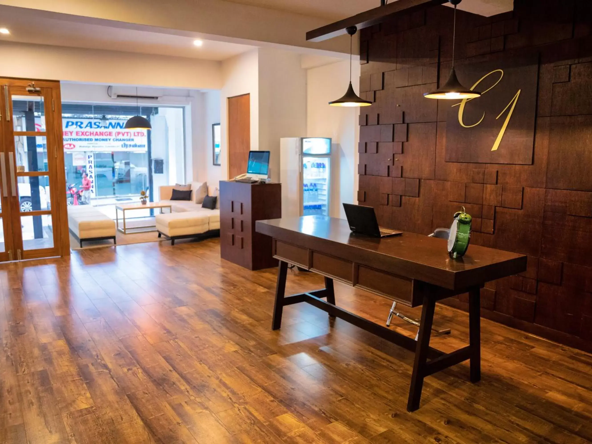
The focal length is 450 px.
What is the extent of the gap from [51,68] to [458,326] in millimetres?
6620

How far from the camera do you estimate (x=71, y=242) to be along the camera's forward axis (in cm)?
782

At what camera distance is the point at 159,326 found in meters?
4.13

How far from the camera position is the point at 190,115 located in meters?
10.8

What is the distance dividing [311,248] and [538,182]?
204 cm

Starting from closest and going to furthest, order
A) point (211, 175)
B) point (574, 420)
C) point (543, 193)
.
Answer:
point (574, 420)
point (543, 193)
point (211, 175)

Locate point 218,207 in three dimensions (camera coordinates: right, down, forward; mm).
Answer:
(-1426, -277, 8362)

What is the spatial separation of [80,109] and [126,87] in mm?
1258

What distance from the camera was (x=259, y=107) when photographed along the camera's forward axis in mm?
7560

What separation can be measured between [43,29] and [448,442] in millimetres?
6521

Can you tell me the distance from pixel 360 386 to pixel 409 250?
99cm

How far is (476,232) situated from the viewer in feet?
14.5

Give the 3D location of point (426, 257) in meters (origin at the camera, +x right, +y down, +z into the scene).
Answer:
(0.80, 0.22, 2.82)

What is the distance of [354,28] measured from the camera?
11.8 ft

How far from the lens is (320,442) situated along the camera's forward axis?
2.51 m

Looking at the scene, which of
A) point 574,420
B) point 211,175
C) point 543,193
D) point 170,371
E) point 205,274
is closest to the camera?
point 574,420

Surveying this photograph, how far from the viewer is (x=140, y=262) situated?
6.51m

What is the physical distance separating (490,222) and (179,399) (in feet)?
10.2

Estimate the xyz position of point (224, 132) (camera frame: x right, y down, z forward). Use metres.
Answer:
(-1.35, -1.69, 8.56)

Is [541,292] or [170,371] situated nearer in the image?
[170,371]

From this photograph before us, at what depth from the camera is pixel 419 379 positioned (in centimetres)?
285

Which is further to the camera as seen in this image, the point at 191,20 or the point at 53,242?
the point at 53,242

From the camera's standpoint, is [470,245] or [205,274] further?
[205,274]
